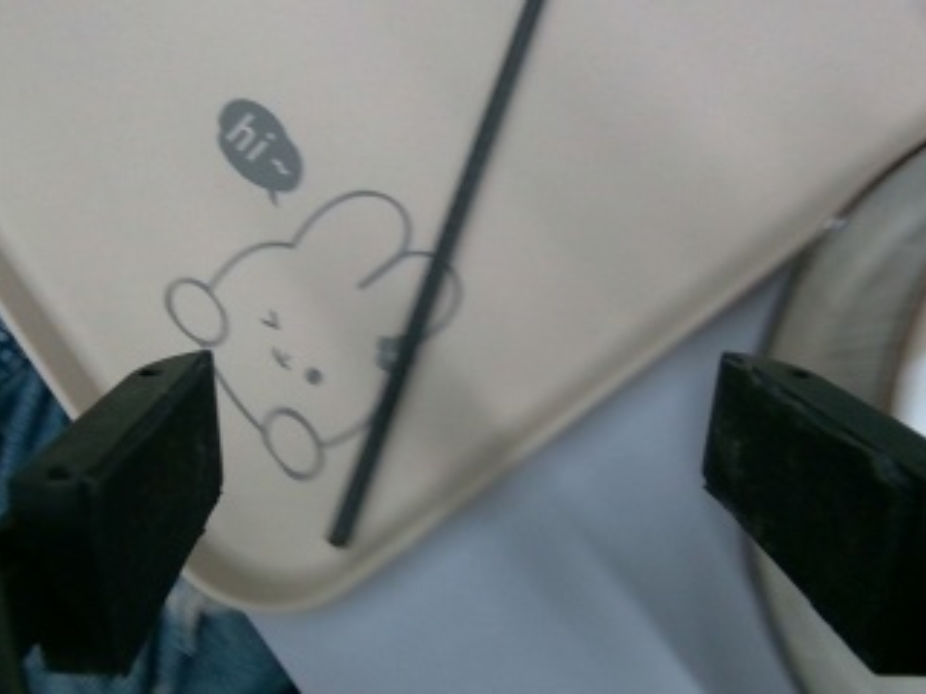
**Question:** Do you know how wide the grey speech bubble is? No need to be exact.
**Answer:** 2 centimeters

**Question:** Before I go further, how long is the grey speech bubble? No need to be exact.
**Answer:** 3 centimeters

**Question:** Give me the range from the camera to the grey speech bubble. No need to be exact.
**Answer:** 18 centimeters

